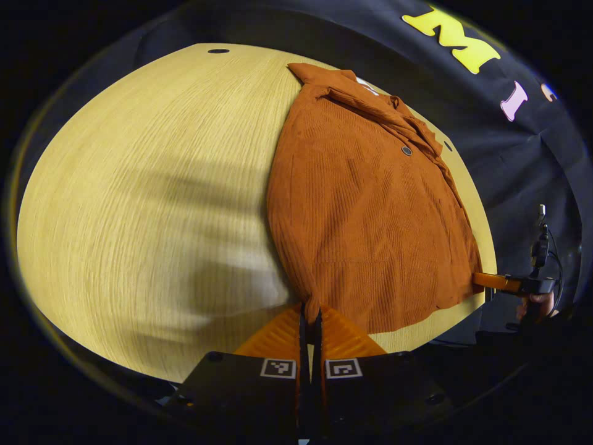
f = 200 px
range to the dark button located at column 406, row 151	290 millimeters
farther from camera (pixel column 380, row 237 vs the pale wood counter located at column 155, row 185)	Pixel column 380, row 237
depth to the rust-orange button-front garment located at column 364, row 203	193 millimeters
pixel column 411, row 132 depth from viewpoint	308 millimeters
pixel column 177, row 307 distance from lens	100 millimeters
